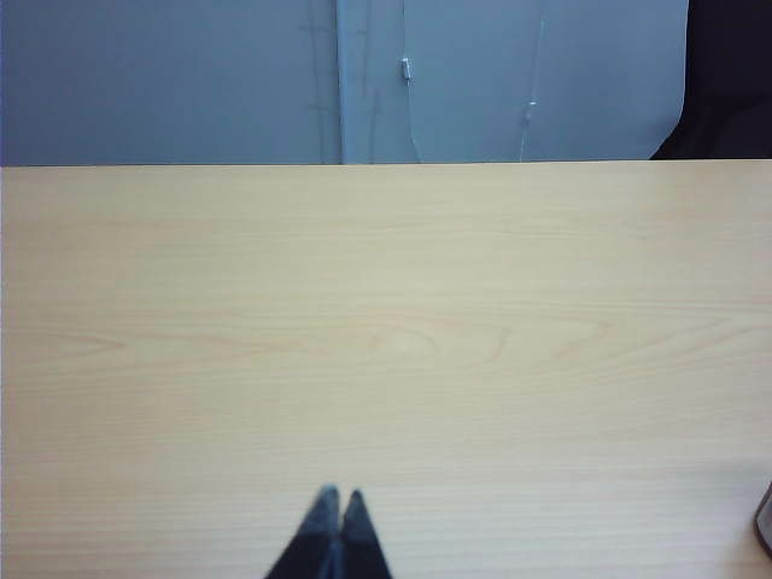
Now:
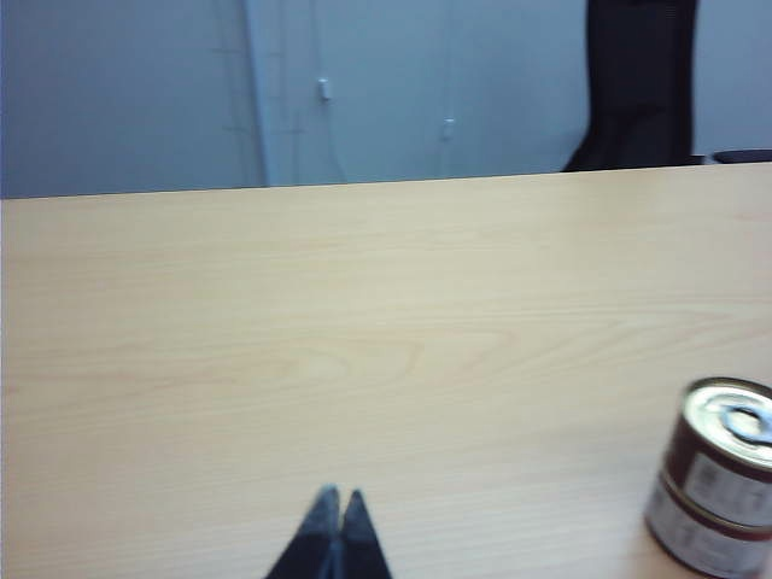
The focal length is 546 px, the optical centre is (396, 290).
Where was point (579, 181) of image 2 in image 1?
[680, 170]
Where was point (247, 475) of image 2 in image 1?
[338, 442]
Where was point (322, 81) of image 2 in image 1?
[404, 60]
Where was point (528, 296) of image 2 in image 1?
[624, 286]
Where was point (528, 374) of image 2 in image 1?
[624, 367]
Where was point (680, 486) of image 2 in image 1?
out of view
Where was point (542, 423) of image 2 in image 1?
[639, 419]
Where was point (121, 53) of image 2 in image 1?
[213, 29]
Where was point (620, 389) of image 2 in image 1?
[725, 390]
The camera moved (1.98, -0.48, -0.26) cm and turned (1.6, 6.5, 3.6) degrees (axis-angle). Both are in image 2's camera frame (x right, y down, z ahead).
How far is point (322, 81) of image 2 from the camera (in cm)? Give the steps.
In image 1: (404, 60)
Lens distortion: small
Without the rotation = (404, 60) rotated by (-1.6, -6.5, -3.6) degrees = (328, 78)
Parallax in x = 328 - 322 = 6 px, too small to triangulate
Depth by eye ≈ 182.6 cm
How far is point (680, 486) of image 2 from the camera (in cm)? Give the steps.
In image 1: out of view, so can't triangulate
Depth by eye ≈ 24.2 cm
